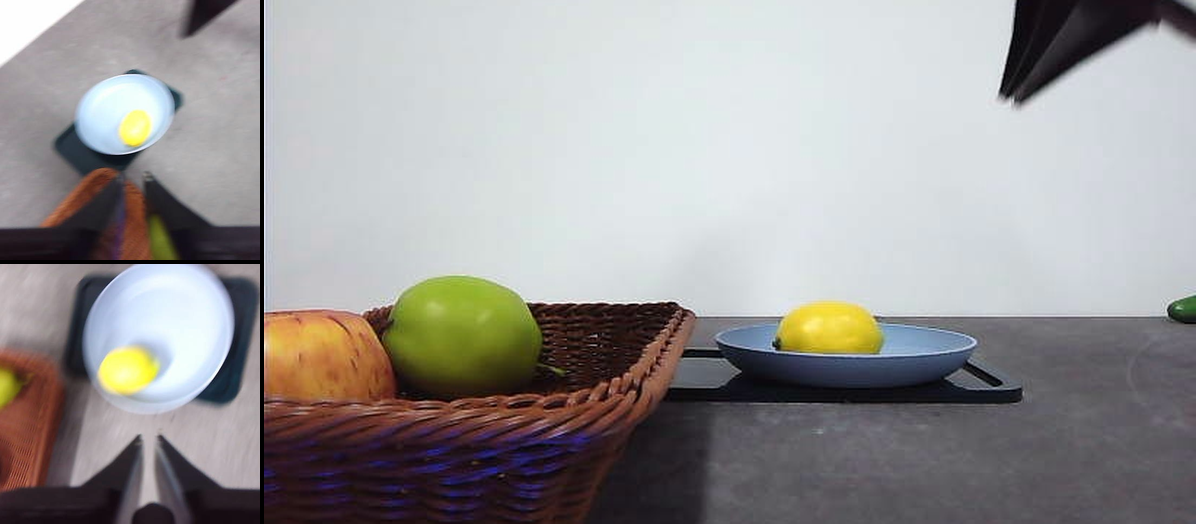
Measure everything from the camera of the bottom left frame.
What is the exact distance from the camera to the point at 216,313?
28.3 cm

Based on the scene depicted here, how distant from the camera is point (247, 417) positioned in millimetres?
283

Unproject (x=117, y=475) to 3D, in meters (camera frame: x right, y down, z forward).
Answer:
(-0.005, 0.033, 0.100)

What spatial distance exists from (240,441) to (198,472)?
22.3 centimetres

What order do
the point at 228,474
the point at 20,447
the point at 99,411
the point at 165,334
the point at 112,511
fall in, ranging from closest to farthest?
the point at 112,511 → the point at 228,474 → the point at 165,334 → the point at 99,411 → the point at 20,447

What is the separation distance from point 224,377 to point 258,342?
0.057 meters

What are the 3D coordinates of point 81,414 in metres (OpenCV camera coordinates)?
(-0.076, 0.032, 0.390)

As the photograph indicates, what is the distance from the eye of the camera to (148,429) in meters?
0.339

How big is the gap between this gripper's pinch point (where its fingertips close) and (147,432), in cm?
21.8

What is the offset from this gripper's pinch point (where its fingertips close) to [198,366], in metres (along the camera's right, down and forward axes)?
(0.074, -0.064, 0.177)

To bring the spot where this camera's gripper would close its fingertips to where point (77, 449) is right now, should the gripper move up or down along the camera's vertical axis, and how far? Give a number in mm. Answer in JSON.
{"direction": "down", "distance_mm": 57}

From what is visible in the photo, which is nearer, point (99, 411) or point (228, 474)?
point (228, 474)

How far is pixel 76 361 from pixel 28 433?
0.485 feet

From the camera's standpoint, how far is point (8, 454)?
43.4 centimetres

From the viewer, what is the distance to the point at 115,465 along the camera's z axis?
9.7 cm

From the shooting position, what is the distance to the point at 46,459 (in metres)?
0.373

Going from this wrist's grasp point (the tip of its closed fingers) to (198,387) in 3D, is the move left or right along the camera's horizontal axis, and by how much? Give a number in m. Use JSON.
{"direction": "right", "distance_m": 0.070}

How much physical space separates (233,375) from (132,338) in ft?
0.478

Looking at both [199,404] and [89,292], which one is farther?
[89,292]

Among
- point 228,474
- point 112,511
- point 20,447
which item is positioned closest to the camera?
point 112,511

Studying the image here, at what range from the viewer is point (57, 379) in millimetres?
345

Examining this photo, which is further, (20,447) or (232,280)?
(20,447)

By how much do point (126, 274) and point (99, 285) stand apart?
67 mm

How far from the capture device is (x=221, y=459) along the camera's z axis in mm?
294

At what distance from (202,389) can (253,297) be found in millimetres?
124

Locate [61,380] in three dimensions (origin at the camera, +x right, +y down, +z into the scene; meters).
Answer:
(-0.110, -0.022, 0.408)

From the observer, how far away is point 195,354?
304 millimetres
